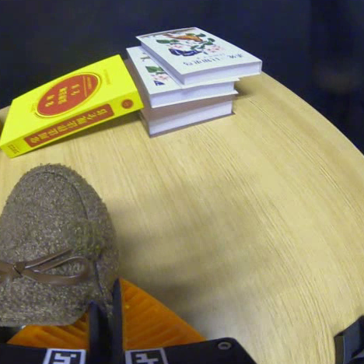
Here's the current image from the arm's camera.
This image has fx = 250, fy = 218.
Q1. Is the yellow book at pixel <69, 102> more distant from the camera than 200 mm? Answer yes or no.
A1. yes

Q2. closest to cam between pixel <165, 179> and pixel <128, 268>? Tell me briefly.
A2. It looks like pixel <128, 268> is nearer.

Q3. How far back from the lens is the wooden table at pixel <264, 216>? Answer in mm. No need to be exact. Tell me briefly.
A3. Looks like 309 mm.

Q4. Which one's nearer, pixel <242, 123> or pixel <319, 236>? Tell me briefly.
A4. Pixel <319, 236> is closer.

